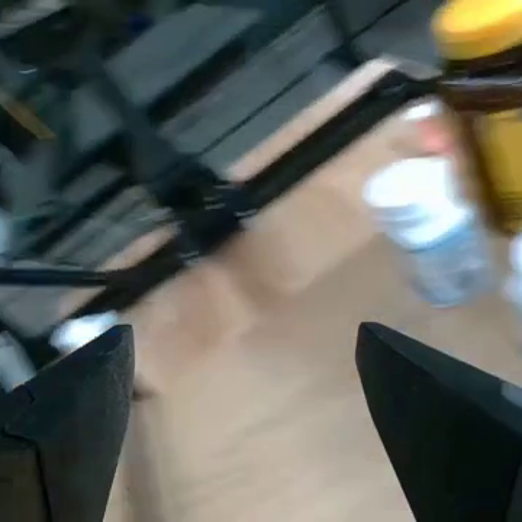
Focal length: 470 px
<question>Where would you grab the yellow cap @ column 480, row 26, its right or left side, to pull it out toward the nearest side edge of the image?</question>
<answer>right</answer>
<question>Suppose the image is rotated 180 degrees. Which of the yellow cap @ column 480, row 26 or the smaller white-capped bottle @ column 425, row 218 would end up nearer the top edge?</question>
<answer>the smaller white-capped bottle</answer>
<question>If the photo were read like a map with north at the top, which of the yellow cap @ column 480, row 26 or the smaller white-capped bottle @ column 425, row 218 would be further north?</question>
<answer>the yellow cap</answer>
